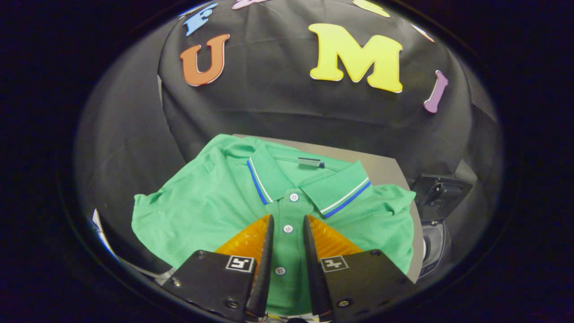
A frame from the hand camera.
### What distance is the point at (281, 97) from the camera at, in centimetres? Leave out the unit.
51.8

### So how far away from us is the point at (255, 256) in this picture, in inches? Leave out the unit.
2.9

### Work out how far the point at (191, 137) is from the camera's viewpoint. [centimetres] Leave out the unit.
71.5

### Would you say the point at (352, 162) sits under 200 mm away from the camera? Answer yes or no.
no

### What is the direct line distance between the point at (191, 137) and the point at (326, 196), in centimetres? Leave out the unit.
87.3

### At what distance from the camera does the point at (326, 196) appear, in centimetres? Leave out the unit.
16.2

